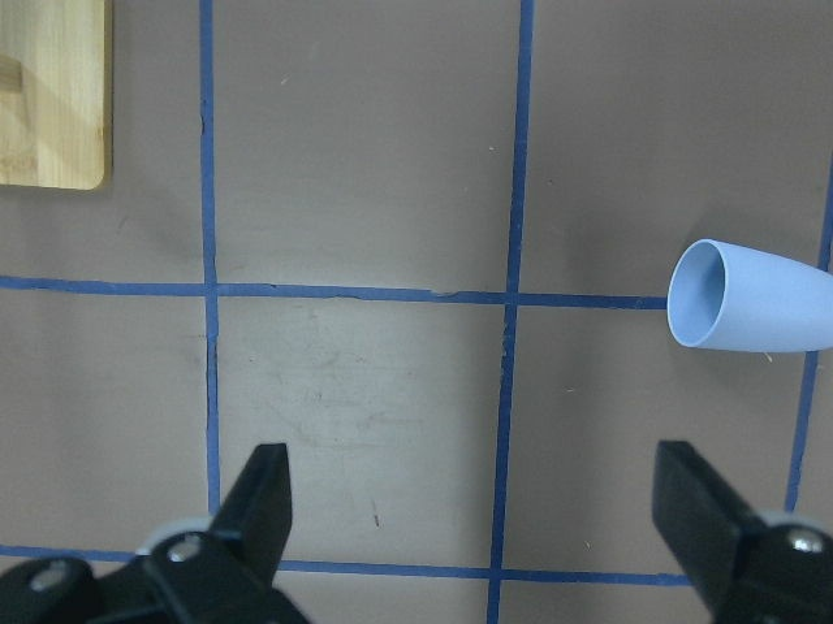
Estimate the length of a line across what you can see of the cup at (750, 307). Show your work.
Real size ~ 7.0 cm
Endpoints: (747, 350), (756, 250)
Apparent size = sqrt((756 - 747)**2 + (350 - 250)**2) = 100 px
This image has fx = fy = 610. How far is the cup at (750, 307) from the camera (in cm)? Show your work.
Distance = focal length * real size / apparent size = 610 * 7.0 / 100 = 42.7 cm
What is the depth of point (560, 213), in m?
0.47
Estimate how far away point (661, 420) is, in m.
0.49
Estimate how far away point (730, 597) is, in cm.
8.2
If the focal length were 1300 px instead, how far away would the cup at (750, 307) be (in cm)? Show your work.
Distance = focal length * real size / apparent size = 1300 * 7.0 / 100 = 91.0 cm
